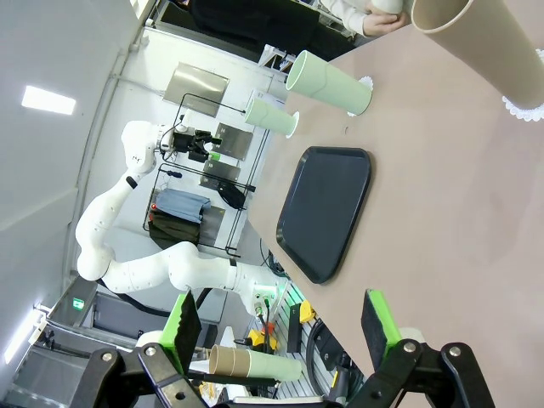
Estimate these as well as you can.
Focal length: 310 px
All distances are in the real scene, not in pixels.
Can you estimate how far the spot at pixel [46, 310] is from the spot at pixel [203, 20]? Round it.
Best guess: 375 centimeters.
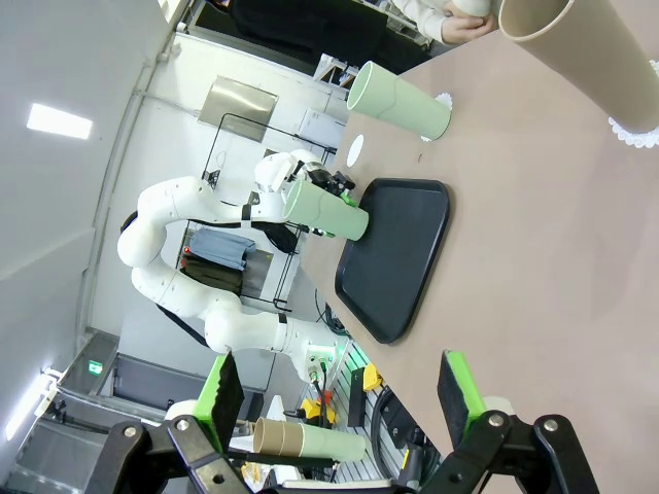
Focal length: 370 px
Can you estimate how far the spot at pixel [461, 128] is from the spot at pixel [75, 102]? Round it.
Best guess: 294 centimeters.
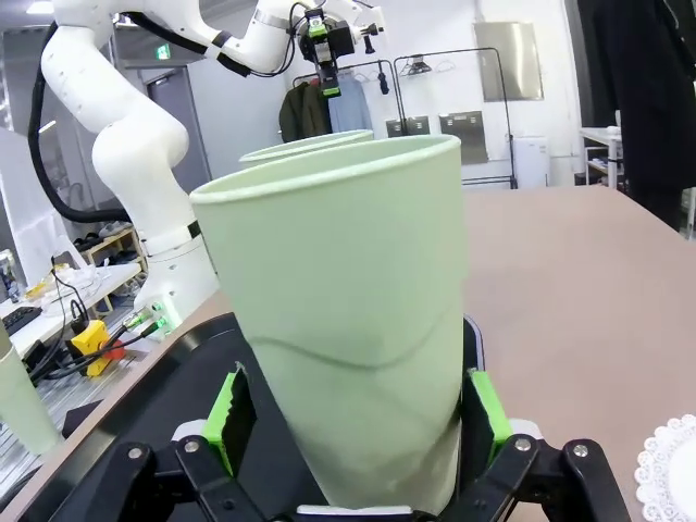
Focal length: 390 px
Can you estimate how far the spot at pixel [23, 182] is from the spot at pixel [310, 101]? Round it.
Best guess: 311 centimeters.
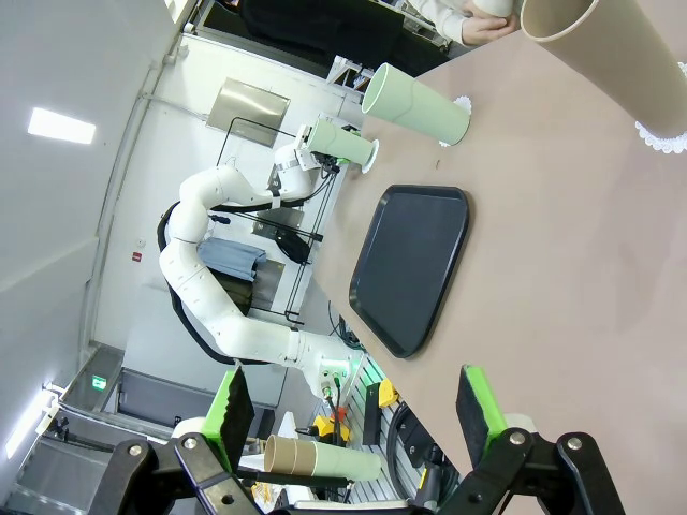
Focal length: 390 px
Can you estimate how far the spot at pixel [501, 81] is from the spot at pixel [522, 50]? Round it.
Best guess: 6 centimeters.
